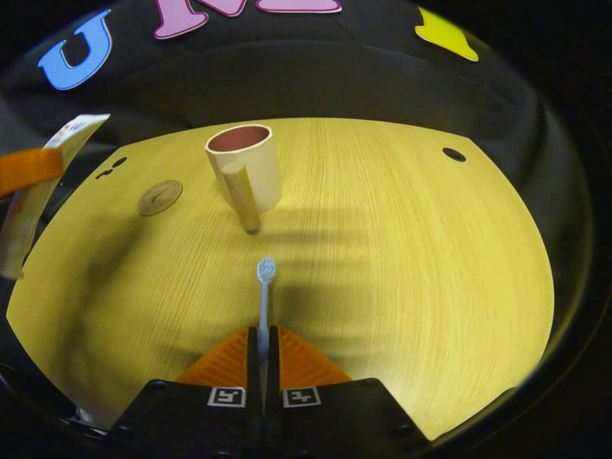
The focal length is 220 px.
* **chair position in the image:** No chair in view
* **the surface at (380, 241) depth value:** 9.5 inches
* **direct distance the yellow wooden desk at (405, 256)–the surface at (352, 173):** 6.4 inches
